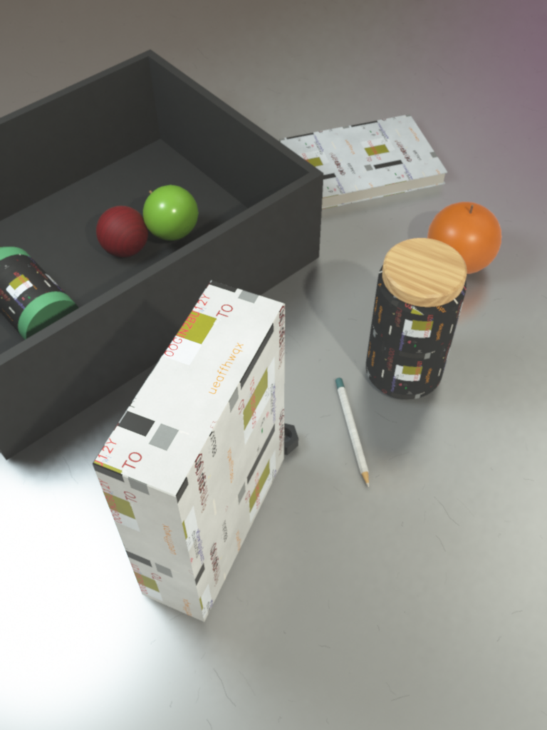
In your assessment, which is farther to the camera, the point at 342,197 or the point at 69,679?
the point at 342,197

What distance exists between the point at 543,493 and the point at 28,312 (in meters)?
0.514

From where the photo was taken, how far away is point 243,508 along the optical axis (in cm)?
64.6

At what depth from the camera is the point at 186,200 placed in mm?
852

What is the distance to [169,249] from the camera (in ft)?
2.954

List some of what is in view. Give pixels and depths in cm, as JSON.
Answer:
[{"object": "pencil", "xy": [352, 430], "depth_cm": 74.8}, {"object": "jar", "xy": [414, 316], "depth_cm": 67.3}]

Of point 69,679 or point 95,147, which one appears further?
point 95,147

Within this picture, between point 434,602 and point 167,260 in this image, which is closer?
point 434,602

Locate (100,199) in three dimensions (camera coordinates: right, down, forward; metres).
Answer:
(-0.208, -0.199, 0.951)

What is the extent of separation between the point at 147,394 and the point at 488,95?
2.556 ft

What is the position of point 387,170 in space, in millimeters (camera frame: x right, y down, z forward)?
(138, -235, 957)

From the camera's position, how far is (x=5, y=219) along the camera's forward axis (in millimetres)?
931

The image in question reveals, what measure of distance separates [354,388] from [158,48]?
658mm

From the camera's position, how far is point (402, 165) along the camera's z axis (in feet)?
3.159

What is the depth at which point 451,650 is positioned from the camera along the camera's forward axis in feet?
2.071

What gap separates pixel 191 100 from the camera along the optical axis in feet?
2.974

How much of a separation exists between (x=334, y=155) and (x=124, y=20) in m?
0.458

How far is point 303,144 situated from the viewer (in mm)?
988
